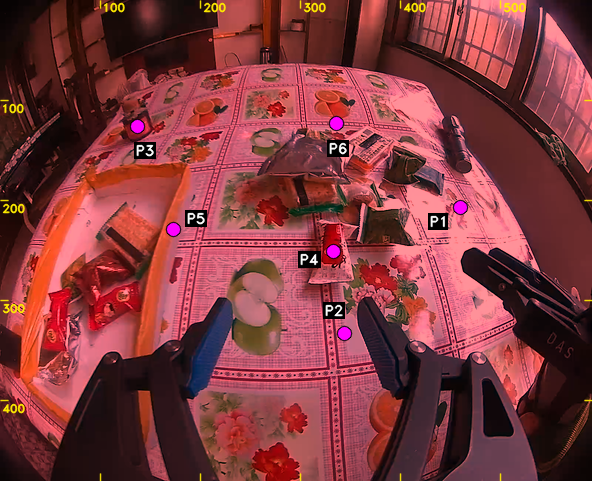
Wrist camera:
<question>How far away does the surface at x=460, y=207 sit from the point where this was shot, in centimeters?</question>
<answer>26.3 centimeters</answer>
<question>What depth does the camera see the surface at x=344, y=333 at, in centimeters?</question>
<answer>17.3 centimeters</answer>
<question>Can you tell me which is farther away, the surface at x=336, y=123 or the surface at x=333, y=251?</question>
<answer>The surface at x=336, y=123</answer>
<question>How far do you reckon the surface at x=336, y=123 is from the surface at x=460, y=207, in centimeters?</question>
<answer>24.5 centimeters</answer>
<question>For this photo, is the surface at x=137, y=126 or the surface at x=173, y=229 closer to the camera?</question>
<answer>The surface at x=173, y=229</answer>
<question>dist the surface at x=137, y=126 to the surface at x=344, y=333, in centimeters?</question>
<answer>47.2 centimeters</answer>
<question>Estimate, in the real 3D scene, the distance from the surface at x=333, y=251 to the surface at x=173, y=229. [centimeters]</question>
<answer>14.9 centimeters</answer>
